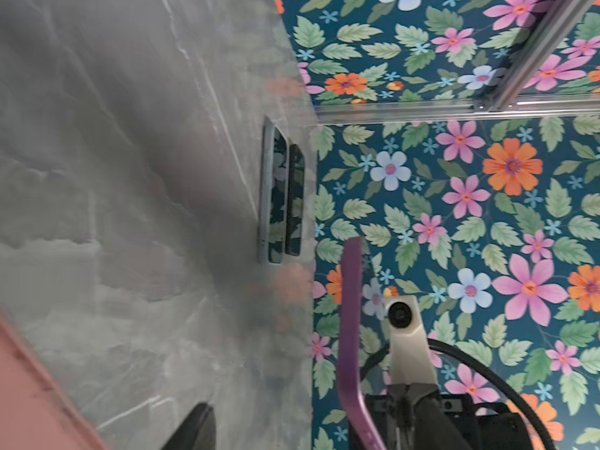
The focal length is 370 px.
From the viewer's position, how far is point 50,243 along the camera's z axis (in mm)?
146

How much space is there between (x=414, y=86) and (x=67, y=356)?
73.0 centimetres

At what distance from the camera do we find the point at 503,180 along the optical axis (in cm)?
76.2

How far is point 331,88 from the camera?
0.751 metres

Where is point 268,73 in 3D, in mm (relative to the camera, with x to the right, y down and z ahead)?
(-37, -169, 430)

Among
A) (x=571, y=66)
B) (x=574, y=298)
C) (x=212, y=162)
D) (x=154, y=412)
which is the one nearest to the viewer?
(x=154, y=412)

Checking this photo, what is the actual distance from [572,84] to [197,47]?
762 millimetres

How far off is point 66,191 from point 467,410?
0.296 meters

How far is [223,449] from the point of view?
1.028 ft

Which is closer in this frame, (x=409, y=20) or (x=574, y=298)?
(x=409, y=20)

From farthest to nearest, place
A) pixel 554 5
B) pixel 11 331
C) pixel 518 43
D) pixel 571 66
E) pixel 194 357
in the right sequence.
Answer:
pixel 571 66 > pixel 518 43 > pixel 554 5 > pixel 194 357 > pixel 11 331

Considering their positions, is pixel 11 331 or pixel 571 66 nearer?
pixel 11 331

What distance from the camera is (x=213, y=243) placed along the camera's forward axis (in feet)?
0.955

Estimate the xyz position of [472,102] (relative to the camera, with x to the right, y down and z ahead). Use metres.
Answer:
(0.380, -0.252, 0.771)

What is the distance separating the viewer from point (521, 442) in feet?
1.021

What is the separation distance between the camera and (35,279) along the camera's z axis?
0.459ft

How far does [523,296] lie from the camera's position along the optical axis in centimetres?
73.2

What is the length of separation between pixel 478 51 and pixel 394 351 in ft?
1.739

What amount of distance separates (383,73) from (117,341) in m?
0.641

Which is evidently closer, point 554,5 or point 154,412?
point 154,412

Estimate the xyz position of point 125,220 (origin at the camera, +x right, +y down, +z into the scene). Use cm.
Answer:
(-8.7, -0.2, 18.9)

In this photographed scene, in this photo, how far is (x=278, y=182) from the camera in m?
0.439

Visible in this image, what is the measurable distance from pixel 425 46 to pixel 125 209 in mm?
574
